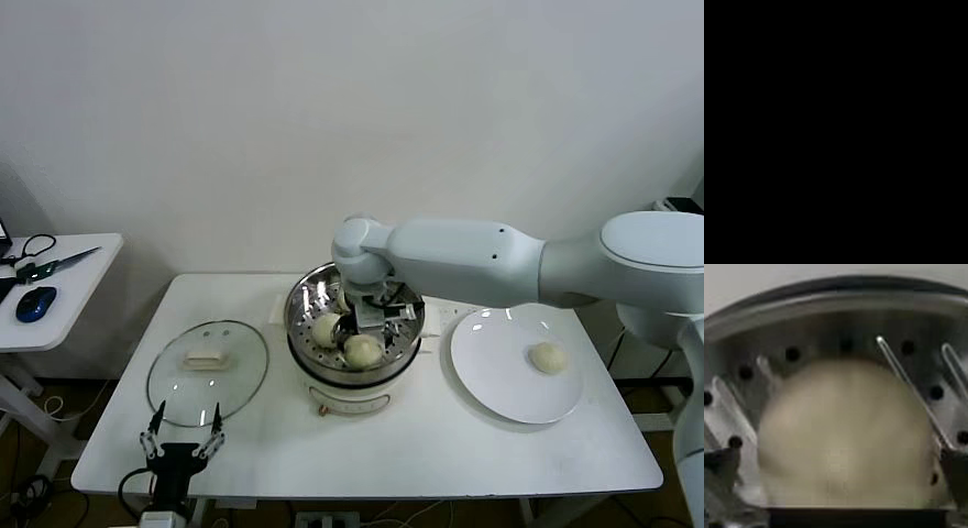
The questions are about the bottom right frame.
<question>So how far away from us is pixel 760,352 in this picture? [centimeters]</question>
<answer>Pixel 760,352 sits about 23.8cm away.</answer>
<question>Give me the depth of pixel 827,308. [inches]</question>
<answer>Somewhere near 6.7in.</answer>
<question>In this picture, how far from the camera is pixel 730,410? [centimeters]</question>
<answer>That's 25.1cm.</answer>
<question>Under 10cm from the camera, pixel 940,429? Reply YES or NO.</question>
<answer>NO.</answer>
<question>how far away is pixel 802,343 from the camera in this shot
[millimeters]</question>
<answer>238mm, roughly.</answer>
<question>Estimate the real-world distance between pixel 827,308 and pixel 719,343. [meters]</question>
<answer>0.079m or so.</answer>
